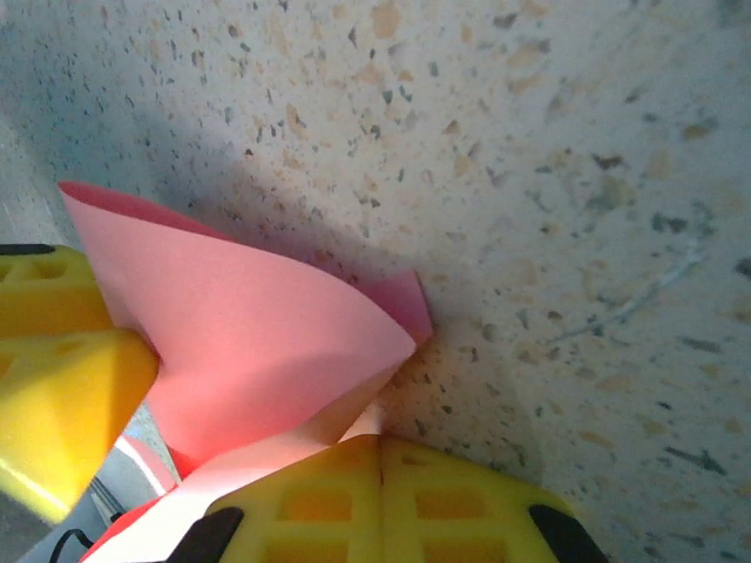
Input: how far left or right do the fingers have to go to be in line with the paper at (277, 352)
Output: I'd say 2.1 cm to the left.
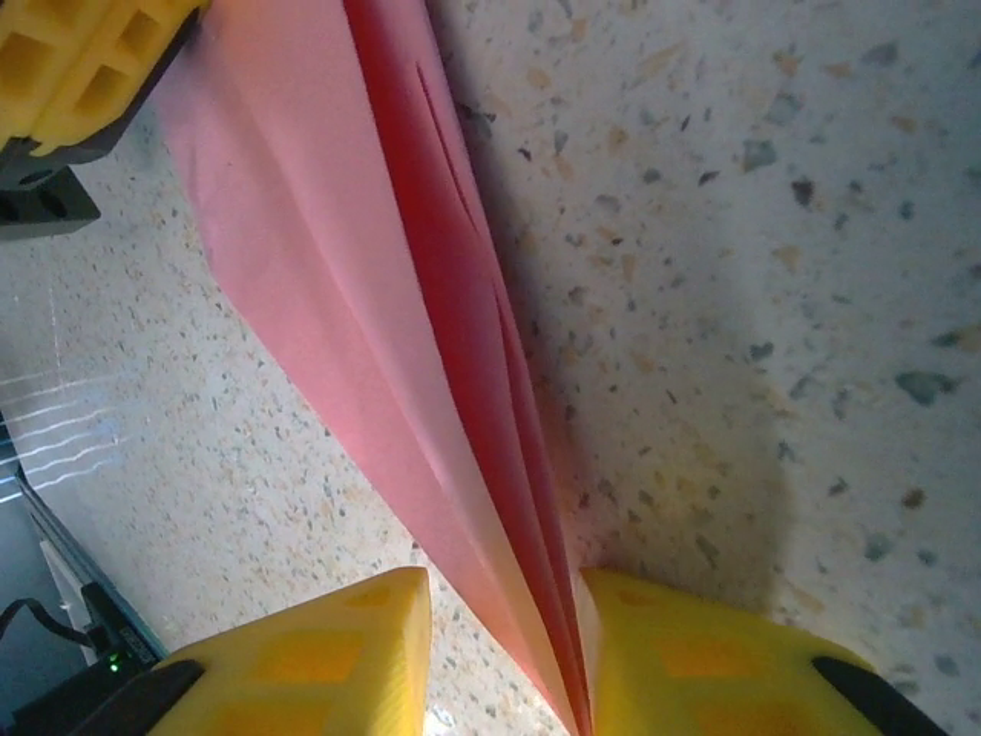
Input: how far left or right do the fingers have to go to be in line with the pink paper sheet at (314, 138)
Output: I'd say 3.0 cm to the left.
